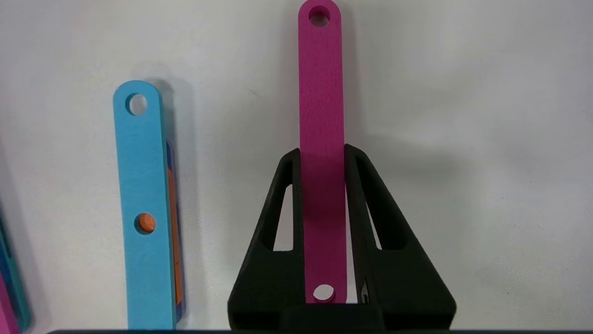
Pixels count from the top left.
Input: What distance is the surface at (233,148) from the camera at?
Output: 13.5 centimetres
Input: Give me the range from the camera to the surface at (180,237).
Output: 13.8 centimetres
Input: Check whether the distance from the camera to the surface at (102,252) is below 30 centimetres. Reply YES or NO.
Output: YES
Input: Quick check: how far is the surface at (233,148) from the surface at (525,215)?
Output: 13.1 centimetres
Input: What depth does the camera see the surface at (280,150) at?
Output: 13.4 centimetres
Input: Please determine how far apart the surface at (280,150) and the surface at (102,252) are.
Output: 9.7 centimetres
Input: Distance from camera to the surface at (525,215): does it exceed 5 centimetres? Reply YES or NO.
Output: YES
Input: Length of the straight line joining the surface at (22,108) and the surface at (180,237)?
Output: 9.5 centimetres
